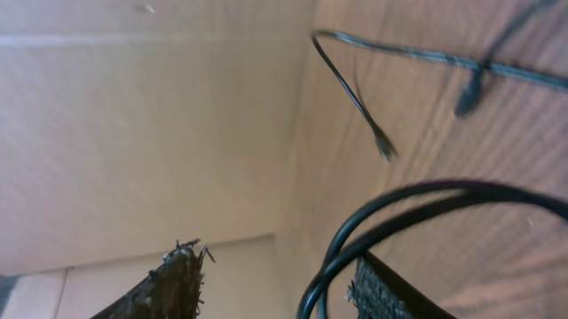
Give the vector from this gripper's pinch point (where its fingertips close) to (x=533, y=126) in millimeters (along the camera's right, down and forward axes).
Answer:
(137, -52, 60)

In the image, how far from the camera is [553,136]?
0.147 meters

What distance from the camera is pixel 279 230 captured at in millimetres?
903

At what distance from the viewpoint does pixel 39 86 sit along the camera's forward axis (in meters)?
0.411

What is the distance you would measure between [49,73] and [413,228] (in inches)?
19.86

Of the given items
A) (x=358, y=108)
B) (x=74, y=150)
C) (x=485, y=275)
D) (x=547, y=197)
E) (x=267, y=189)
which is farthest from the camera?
(x=267, y=189)

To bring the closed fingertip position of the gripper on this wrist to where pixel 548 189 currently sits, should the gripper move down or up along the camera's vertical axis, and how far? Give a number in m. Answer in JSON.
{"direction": "up", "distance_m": 0.018}

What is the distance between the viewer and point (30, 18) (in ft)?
1.145

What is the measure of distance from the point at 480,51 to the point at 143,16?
381 mm

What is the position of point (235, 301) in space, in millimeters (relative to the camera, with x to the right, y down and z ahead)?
(-141, 443, 881)

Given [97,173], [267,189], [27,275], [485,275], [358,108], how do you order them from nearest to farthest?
[485,275]
[358,108]
[97,173]
[267,189]
[27,275]

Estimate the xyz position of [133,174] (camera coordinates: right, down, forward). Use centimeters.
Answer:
(-29.9, 3.3, 58.0)

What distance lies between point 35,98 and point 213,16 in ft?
0.964

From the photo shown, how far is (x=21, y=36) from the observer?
362mm

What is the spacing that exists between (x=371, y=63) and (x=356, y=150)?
10.4 cm

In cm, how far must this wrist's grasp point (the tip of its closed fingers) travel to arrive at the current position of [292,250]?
70.8

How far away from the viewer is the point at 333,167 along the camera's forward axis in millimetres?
422

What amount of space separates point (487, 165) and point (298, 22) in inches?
13.04

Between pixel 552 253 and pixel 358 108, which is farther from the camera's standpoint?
pixel 358 108

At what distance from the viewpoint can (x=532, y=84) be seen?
153mm

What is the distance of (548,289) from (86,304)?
0.988m

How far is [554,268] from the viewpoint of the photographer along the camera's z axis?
15.7 centimetres

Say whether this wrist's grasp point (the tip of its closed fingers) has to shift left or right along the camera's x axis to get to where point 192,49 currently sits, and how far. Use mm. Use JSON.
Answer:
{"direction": "left", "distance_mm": 130}

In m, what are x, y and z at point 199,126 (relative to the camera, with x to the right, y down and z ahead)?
(-0.151, -0.059, 0.529)

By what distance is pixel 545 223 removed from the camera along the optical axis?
0.516 ft

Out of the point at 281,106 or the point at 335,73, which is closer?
the point at 335,73

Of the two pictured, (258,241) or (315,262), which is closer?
(315,262)
